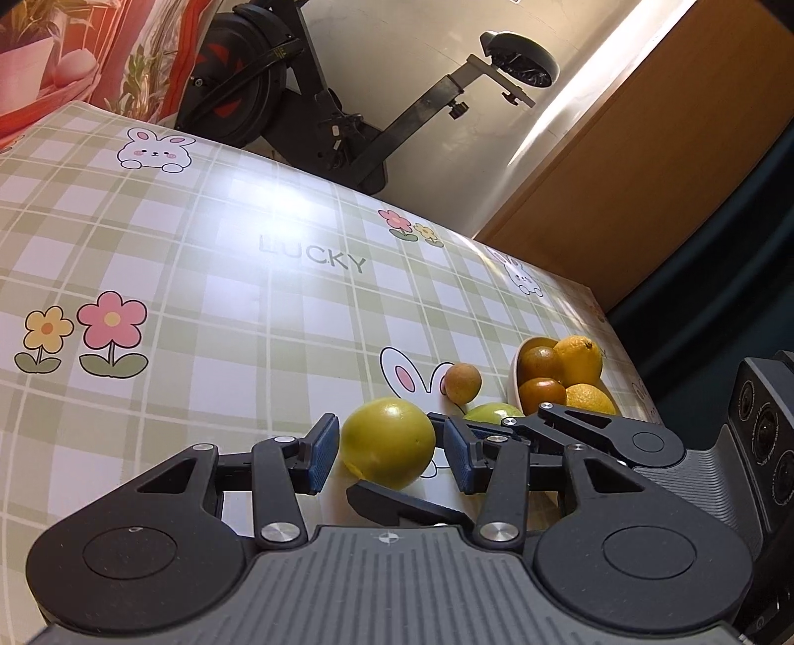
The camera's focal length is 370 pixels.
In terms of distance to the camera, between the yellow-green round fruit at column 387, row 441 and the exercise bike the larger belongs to the exercise bike.
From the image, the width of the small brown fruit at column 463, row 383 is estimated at 2.8 cm.
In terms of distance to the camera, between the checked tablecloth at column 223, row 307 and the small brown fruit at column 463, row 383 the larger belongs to the small brown fruit.
